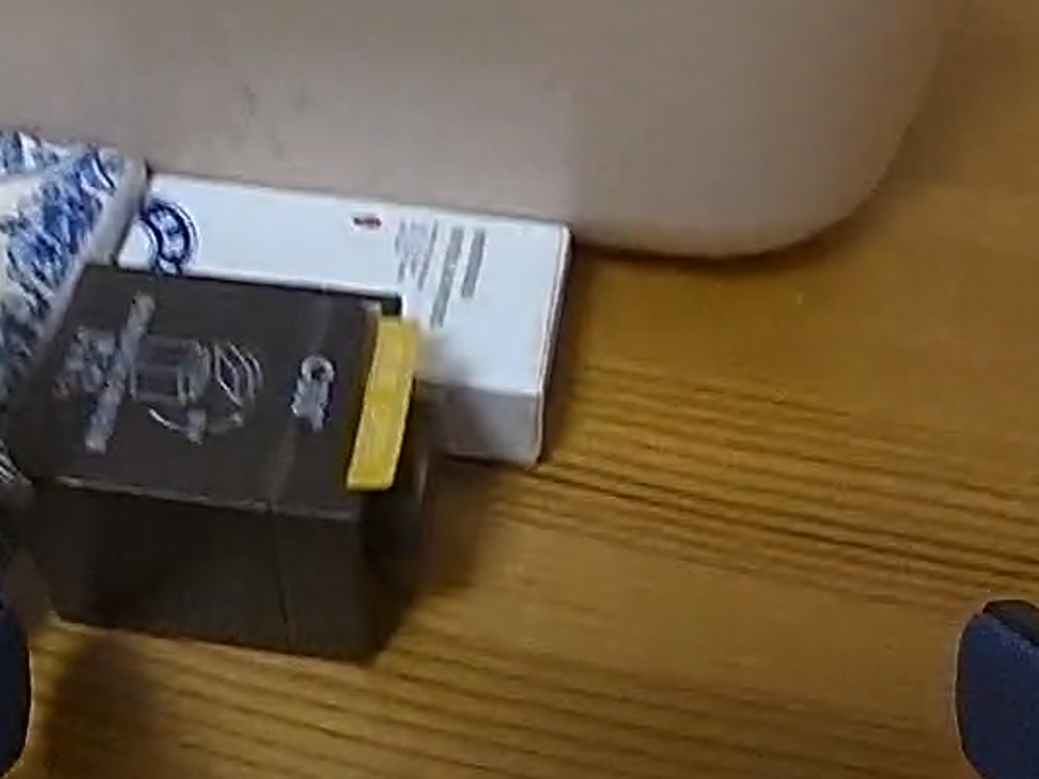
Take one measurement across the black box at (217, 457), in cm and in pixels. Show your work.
Real span ≈ 4.2 cm
Endpoints: (193, 636), (241, 281)
Span in pixels = √((241 - 193)² + (636 - 281)²) = 358 px
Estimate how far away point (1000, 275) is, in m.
0.217
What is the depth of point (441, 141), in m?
0.190
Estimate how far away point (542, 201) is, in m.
0.196
